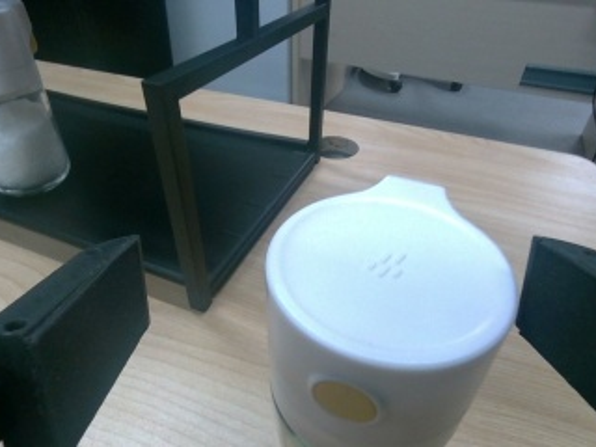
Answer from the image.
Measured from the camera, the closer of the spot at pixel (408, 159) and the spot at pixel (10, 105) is the spot at pixel (10, 105).
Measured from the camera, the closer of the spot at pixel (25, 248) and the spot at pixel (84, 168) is the spot at pixel (25, 248).
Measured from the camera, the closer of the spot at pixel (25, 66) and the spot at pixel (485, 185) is the spot at pixel (25, 66).
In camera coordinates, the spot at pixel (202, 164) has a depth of 31.0 cm.
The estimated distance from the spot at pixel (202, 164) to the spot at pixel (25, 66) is 12.5 cm.
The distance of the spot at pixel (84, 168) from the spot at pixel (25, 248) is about 7.2 cm.
